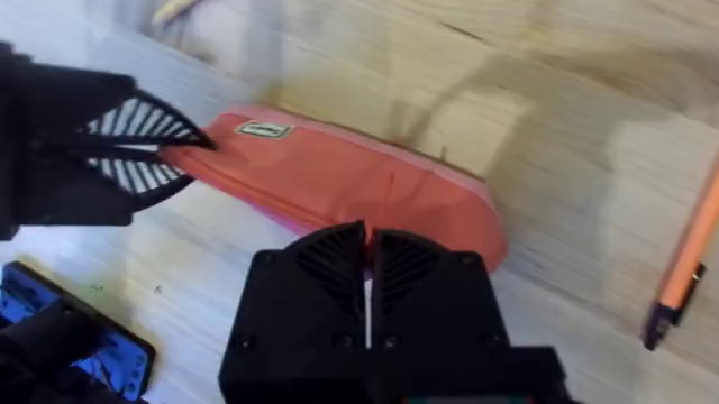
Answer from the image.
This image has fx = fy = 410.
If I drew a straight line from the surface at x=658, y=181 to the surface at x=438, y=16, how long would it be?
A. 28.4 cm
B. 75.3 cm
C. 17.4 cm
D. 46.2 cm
C
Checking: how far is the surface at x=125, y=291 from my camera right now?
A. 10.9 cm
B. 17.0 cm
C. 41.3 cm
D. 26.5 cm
C
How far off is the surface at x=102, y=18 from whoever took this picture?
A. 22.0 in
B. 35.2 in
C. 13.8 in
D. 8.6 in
C
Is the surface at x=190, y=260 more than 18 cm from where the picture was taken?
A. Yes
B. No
A
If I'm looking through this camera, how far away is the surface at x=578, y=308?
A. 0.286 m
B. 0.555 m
A
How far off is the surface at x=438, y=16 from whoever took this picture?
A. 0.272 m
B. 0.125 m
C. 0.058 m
A
